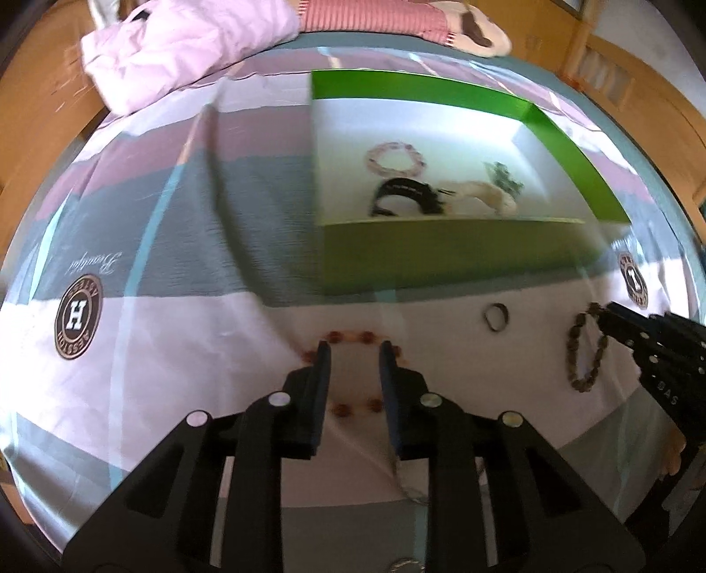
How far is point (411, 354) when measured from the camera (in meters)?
0.16

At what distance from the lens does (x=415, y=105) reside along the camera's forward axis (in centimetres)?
24.7

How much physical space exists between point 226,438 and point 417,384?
66 millimetres

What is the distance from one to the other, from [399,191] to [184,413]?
223 mm

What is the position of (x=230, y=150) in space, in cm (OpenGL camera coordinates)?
(-13.0, 13.9, -24.4)

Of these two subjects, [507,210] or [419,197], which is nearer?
[507,210]

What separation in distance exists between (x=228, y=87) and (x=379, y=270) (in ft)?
1.40

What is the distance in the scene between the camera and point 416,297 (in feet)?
0.58

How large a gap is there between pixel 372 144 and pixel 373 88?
63mm

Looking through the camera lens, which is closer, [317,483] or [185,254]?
[317,483]

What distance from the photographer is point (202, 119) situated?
0.26 meters

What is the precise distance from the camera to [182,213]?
0.20 metres

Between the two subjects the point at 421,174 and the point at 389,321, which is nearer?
the point at 389,321

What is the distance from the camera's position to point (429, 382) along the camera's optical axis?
5.97 inches

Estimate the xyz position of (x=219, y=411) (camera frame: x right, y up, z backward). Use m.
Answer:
(-0.079, -0.077, -0.133)

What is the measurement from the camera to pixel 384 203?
0.704 ft

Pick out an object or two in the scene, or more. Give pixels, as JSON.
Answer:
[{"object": "red bead bracelet", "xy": [348, 338]}]

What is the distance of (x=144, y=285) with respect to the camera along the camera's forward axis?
16.6cm
